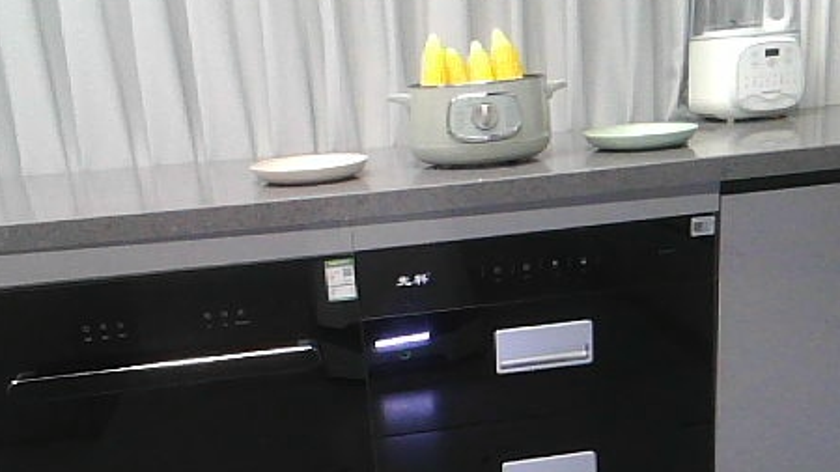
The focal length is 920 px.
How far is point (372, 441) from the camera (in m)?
1.500
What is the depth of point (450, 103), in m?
1.463
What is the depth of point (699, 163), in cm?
142.5
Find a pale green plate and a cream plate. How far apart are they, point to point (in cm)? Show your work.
Pale green plate: pixel (639, 135), depth ≈ 154.5 cm
Cream plate: pixel (308, 166), depth ≈ 158.9 cm
Gap across the image ≈ 55.8 cm
Depth gap = 158.9 − 154.5 = 4.4 cm
Total distance = √(gap across the image² + depth gap²) = √(55.8² + 4.4²) = 56.0 cm
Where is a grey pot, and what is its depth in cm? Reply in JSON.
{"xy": [476, 124], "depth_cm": 145.8}
